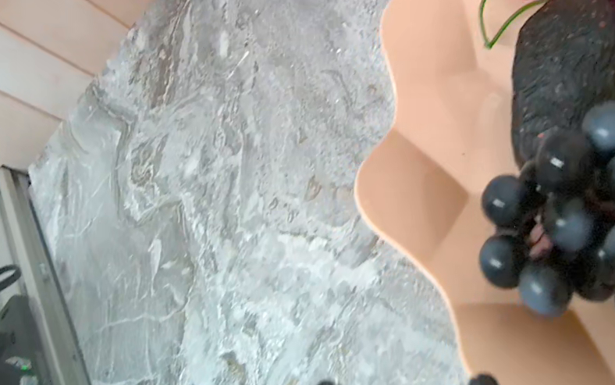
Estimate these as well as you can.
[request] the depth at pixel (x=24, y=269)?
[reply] Its depth is about 56.3 cm.
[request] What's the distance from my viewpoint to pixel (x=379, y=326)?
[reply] The depth is 29.0 cm.
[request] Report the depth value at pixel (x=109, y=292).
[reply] I'd estimate 46.5 cm.
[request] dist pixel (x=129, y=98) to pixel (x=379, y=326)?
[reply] The distance is about 38.2 cm.
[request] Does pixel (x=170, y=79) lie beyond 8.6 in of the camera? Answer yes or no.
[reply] yes
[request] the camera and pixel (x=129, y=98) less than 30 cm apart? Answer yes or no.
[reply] no
